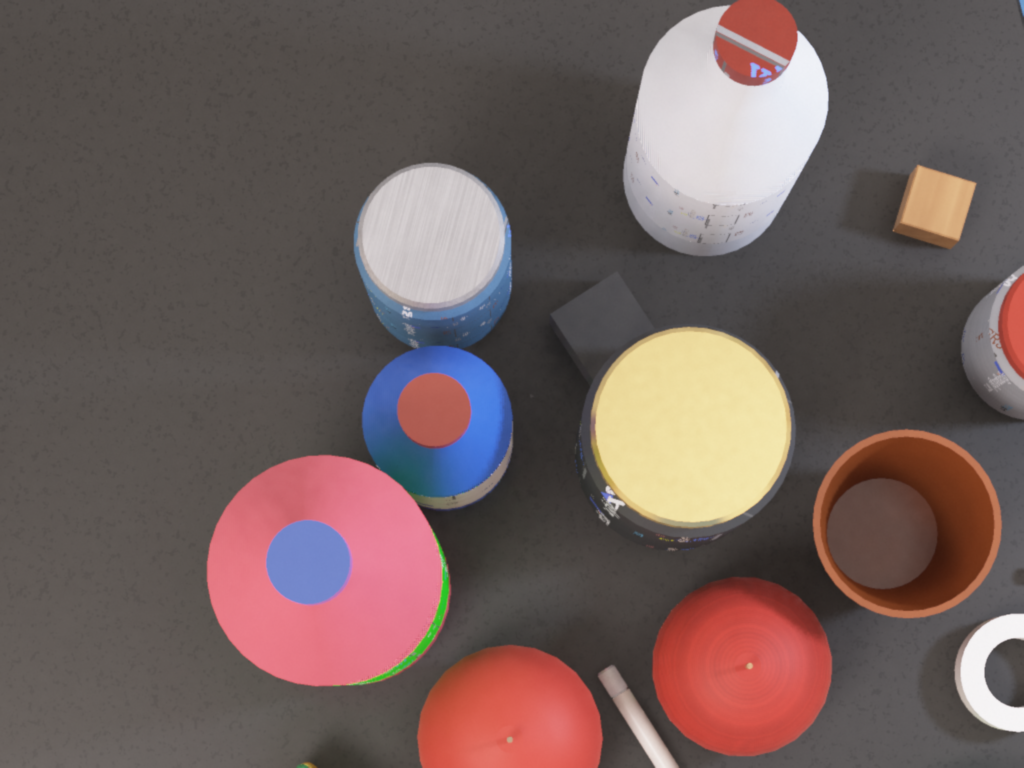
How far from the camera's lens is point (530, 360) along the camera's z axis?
1.378 m

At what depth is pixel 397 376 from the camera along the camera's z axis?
1.248 meters

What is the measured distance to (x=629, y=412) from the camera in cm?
122.5

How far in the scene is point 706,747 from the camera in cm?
131.7

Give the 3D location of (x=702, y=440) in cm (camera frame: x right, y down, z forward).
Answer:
(7.8, 2.3, 122.4)

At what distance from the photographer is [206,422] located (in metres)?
1.376

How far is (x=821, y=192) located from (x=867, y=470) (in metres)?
0.136

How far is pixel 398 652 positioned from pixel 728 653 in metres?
0.212

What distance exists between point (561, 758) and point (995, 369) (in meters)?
0.254

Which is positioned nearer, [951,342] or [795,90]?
[795,90]

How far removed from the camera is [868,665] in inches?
53.71

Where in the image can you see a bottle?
(723, 126)

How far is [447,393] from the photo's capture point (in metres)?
1.211

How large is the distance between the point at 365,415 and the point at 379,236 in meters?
0.079

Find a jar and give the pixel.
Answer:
(684, 436)

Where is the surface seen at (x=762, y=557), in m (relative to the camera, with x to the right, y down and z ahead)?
(0.115, 0.080, 1.369)

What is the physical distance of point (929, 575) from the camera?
1.348 metres

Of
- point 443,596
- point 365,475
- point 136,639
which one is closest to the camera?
point 365,475

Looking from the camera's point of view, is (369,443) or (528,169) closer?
(369,443)
